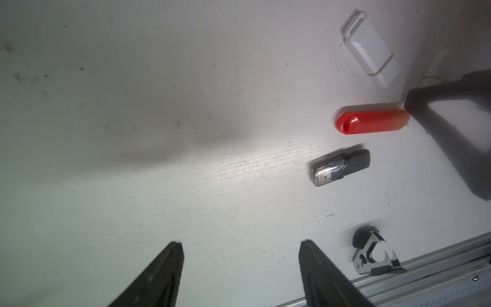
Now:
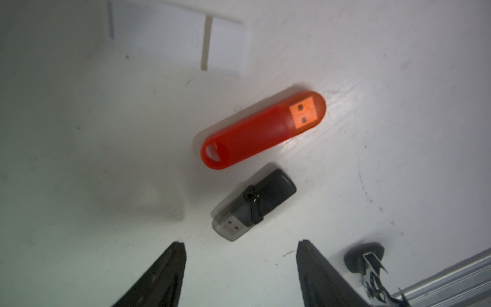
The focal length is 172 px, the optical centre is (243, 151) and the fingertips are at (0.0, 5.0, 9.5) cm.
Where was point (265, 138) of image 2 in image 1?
[376, 125]
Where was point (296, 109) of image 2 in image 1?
[396, 117]
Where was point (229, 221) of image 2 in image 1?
[324, 170]
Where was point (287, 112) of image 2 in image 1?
[392, 116]
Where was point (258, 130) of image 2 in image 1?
[376, 119]
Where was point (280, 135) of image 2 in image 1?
[382, 127]
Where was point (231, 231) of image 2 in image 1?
[321, 178]
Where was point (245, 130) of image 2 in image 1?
[370, 116]
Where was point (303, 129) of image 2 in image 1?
[392, 128]
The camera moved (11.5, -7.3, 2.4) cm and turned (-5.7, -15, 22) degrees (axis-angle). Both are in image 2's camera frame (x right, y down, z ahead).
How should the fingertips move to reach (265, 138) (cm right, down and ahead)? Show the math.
Match in image 1: (376, 125)
Lens distortion: small
Corrected for the turn = (376, 125) rotated by (5.7, 15, -22) degrees = (443, 22)
Parallax in x = 443 - 265 = 178 px
Pixels from centre = 443 - 243 = 200 px
Depth = (focal length * move right - pixels from centre * move ahead) / parallax = (172 * 11.5 - 200 * 2.4) / 178 = (1978 - 480) / 178 = 1498 / 178 = 8.4 cm
Right of the camera = (x - centre x) * depth / focal length = (265 - 243) * 8.4 / 172 = 1.1 cm
Down from the camera = (y - centre y) * depth / focal length = (138 - 151) * 8.4 / 172 = -0.6 cm
From the fingertips = (right, down, depth) - fingertips = (1.1, -0.6, 8.4) - (0.0, 5.0, 9.5) = (1.1, -5.6, -1.1) cm
Between the fingers? no
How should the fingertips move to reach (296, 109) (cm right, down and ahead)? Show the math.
Match in image 1: (396, 117)
Lens distortion: small
Corrected for the turn = (396, 117) rotated by (5.7, 15, -22) degrees = (473, -5)
Parallax in x = 473 - 296 = 177 px
Pixels from centre = 473 - 243 = 230 px
Depth = (focal length * move right - pixels from centre * move ahead) / parallax = (172 * 11.5 - 230 * 2.4) / 177 = (1978 - 552) / 177 = 1426 / 177 = 8.1 cm
Right of the camera = (x - centre x) * depth / focal length = (296 - 243) * 8.1 / 172 = 2.5 cm
Down from the camera = (y - centre y) * depth / focal length = (109 - 151) * 8.1 / 172 = -2.0 cm
From the fingertips = (right, down, depth) - fingertips = (2.5, -2.0, 8.1) - (0.0, 5.0, 9.5) = (2.5, -7.0, -1.4) cm
Between the fingers? no
